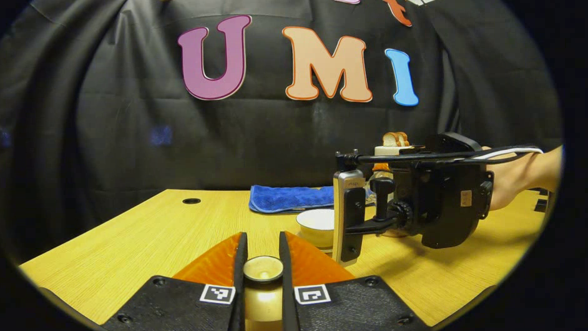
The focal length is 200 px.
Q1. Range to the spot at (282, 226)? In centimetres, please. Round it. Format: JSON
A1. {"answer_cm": 38}

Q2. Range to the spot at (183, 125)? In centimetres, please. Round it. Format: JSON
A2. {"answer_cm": 57}

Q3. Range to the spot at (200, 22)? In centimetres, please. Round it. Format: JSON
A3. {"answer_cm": 48}

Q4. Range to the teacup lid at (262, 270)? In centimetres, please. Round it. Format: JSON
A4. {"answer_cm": 10}

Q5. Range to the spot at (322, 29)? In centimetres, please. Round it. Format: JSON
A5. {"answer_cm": 58}

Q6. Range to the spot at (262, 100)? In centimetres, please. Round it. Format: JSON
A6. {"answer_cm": 59}

